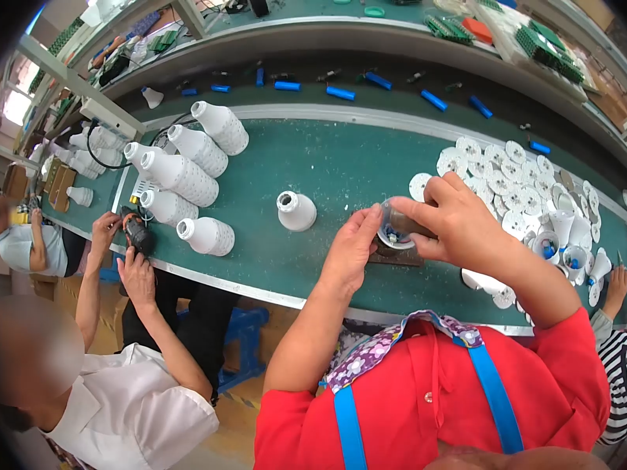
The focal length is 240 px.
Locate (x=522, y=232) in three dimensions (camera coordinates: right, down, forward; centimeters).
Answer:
(40.9, -1.1, 33.9)

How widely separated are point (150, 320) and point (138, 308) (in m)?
0.038

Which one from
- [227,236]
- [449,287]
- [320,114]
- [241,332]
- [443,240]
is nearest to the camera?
[443,240]

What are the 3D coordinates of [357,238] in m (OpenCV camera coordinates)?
(0.052, 0.004, 0.279)

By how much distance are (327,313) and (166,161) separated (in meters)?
0.362

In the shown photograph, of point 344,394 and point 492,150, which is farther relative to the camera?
point 492,150

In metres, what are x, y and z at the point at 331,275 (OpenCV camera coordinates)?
(0.022, 0.048, 0.279)

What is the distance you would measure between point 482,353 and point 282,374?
24.2 cm

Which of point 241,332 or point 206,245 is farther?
point 241,332

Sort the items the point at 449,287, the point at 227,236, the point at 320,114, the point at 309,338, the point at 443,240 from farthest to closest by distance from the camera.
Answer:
1. the point at 320,114
2. the point at 227,236
3. the point at 449,287
4. the point at 309,338
5. the point at 443,240

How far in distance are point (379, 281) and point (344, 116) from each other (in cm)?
34.5

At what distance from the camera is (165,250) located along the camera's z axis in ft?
1.567

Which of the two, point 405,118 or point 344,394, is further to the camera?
point 405,118

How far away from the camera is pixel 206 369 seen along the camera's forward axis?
1.802 ft

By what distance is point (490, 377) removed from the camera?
5.85 inches

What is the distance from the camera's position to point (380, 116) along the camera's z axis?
0.456m

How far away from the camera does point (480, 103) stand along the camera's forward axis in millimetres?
406

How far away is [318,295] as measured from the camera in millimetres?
285

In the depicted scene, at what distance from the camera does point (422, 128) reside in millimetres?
433

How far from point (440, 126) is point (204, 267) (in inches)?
22.72

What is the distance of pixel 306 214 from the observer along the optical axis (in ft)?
1.331

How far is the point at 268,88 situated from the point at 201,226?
38.7 centimetres

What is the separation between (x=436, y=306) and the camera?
1.210 ft
